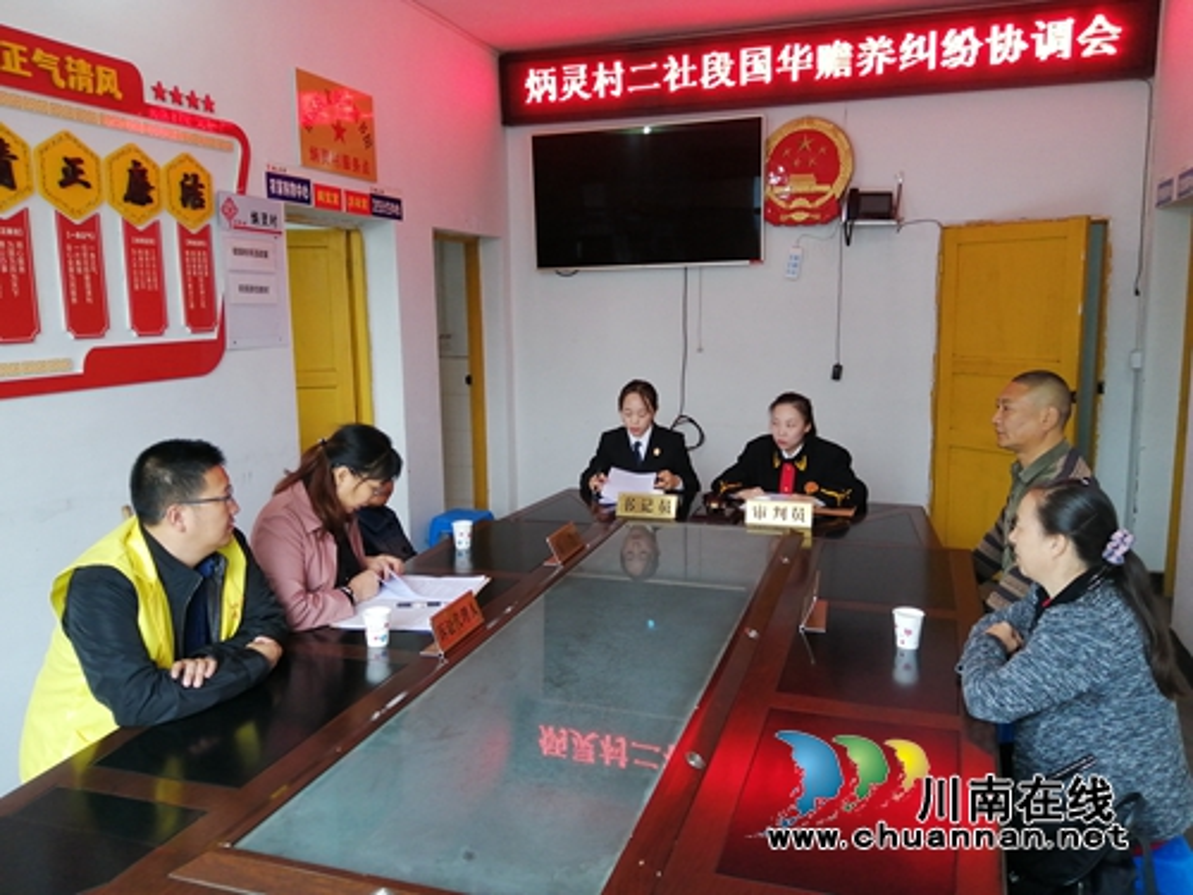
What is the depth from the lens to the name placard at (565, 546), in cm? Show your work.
Opposite edges: (546, 561), (581, 536)
True span across the line of sight ≈ 14.3 cm
Span in the image = sqrt((581 - 546)^2 + (561 - 536)^2) = 43 px
Focal length ≈ 900 px
Depth = focal length * true span / span in the image = 900 * 14.3 / 43 = 299.3 cm
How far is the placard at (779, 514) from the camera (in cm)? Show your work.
Opposite edges: (743, 510), (813, 514)
True span across the line of sight ≈ 25.5 cm
Span in the image = sqrt((813 - 743)^2 + (514 - 510)^2) = 70 px
Depth = focal length * true span / span in the image = 900 * 25.5 / 70 = 327.9 cm
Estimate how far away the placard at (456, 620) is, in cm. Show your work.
Opposite edges: (421, 654), (479, 606)
True span across the line of sight ≈ 18.7 cm
Span in the image = sqrt((479 - 421)^2 + (654 - 606)^2) = 75 px
Depth = focal length * true span / span in the image = 900 * 18.7 / 75 = 224.4 cm
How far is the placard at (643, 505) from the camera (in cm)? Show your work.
Opposite edges: (615, 504), (678, 507)
True span across the line of sight ≈ 24.3 cm
Span in the image = sqrt((678 - 615)^2 + (507 - 504)^2) = 63 px
Depth = focal length * true span / span in the image = 900 * 24.3 / 63 = 347.1 cm
